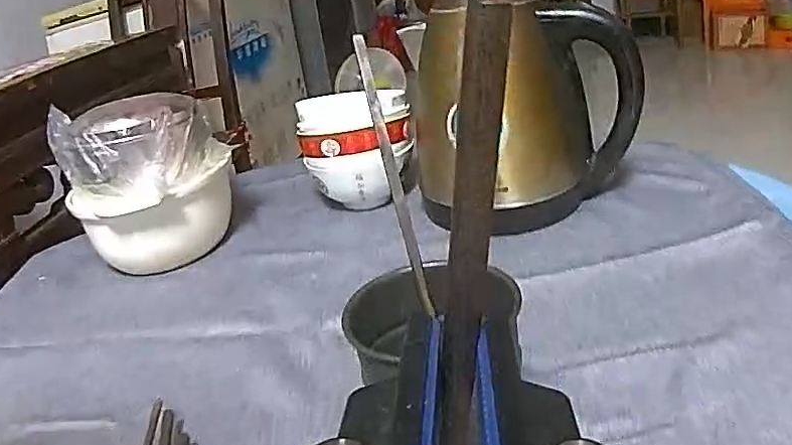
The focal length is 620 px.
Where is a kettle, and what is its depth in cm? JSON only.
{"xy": [547, 172], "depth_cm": 53.2}
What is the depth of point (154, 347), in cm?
43.6
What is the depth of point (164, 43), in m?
0.963
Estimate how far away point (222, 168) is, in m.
0.578
